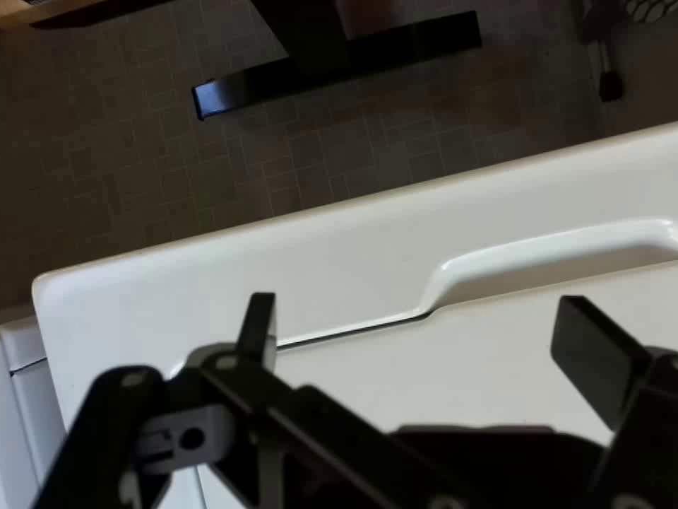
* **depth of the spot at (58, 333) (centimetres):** 45.3
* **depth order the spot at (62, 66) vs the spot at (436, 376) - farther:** spot at (62, 66)
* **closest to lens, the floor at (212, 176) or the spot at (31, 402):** spot at (31, 402)
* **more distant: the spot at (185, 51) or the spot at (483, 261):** spot at (185, 51)
